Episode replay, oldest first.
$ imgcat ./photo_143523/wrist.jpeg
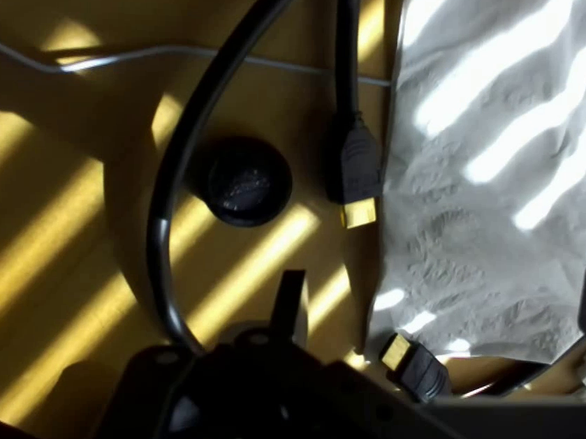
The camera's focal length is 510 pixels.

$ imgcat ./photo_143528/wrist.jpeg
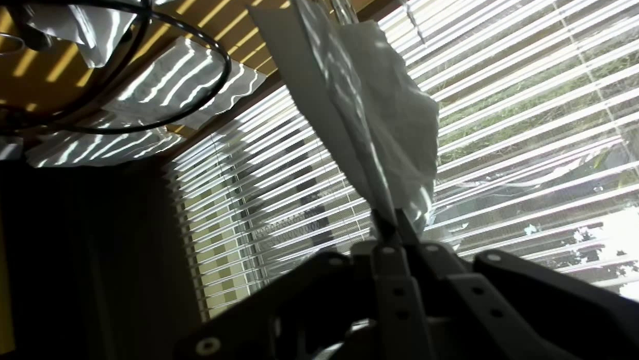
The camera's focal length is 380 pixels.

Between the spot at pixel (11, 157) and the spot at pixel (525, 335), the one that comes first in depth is the spot at pixel (525, 335).
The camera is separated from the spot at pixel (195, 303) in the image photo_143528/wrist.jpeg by 74.5 centimetres.
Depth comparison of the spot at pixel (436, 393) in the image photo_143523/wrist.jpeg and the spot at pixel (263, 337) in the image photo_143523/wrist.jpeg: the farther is the spot at pixel (436, 393) in the image photo_143523/wrist.jpeg.
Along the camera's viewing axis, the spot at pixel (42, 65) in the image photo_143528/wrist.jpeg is 41.8 centimetres out.
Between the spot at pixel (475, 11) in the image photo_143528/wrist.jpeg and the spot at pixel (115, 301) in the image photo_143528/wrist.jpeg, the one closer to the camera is the spot at pixel (475, 11) in the image photo_143528/wrist.jpeg.
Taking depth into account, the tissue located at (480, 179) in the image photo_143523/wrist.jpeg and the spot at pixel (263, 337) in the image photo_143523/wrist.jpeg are 12.2 centimetres apart.
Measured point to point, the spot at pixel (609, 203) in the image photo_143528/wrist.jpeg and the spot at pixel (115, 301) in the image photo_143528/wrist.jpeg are 95.8 centimetres apart.
